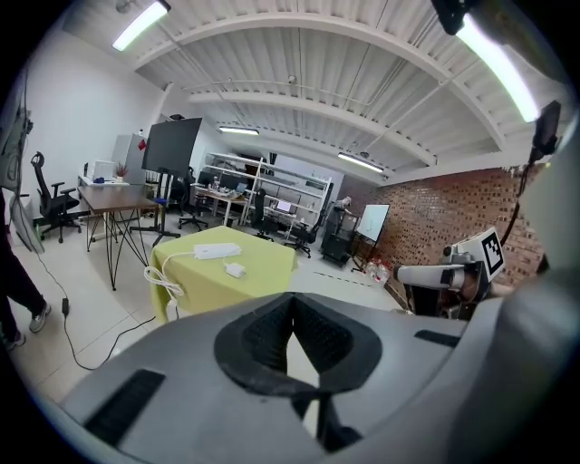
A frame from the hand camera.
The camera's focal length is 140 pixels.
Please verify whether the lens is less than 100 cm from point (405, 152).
No.

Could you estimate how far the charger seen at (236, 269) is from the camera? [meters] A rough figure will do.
0.51 m.

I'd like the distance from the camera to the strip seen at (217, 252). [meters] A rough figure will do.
0.57 m.

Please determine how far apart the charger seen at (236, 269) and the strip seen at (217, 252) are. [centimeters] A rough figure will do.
14 cm.

